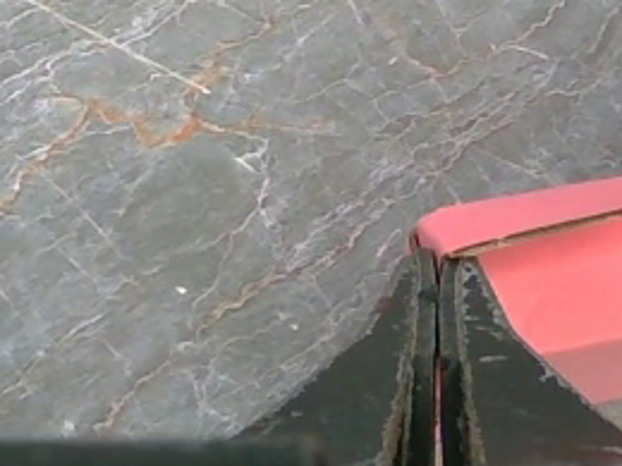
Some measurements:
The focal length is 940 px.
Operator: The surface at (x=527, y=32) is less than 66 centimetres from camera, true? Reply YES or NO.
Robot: YES
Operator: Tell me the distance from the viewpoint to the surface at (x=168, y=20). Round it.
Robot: Roughly 27 centimetres
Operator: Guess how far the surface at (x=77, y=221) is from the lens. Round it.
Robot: Roughly 25 centimetres
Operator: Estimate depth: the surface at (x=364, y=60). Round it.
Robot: Roughly 26 centimetres
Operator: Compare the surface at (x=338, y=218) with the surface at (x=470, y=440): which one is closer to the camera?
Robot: The surface at (x=470, y=440)
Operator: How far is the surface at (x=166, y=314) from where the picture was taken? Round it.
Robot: Roughly 24 centimetres
